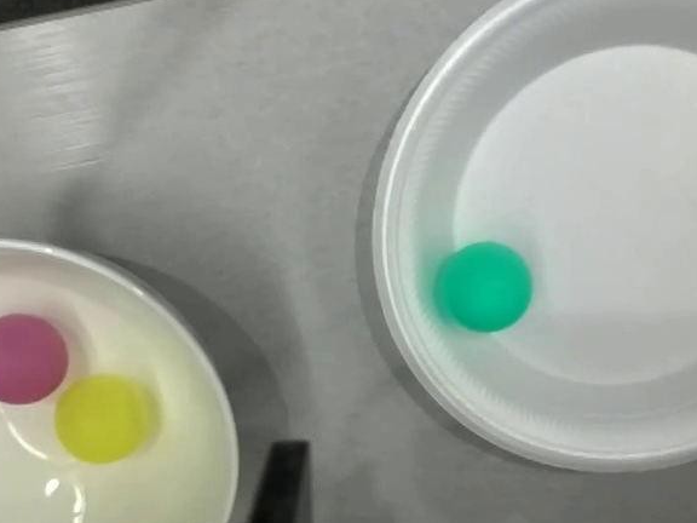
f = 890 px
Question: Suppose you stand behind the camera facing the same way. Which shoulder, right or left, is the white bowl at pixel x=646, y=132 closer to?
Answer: right

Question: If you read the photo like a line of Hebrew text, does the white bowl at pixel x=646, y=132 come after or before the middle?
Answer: before

